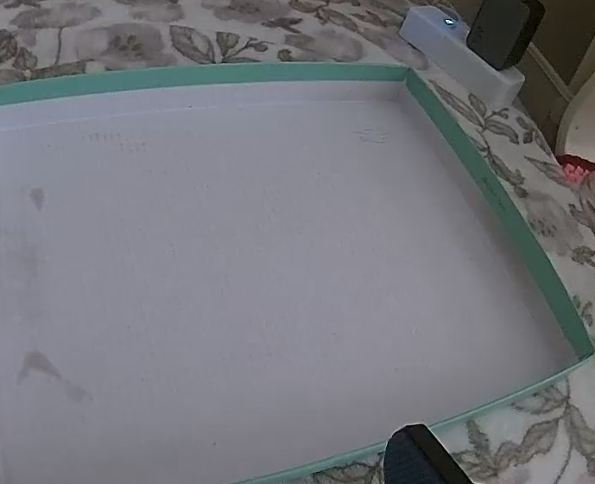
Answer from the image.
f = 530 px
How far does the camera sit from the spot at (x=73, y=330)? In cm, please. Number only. 21.2
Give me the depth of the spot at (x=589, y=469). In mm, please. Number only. 243
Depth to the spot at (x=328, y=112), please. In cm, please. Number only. 35.3
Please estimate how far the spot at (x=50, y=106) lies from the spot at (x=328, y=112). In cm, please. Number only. 17.9
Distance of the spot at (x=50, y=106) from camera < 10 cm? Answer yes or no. No
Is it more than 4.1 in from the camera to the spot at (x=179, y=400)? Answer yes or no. Yes
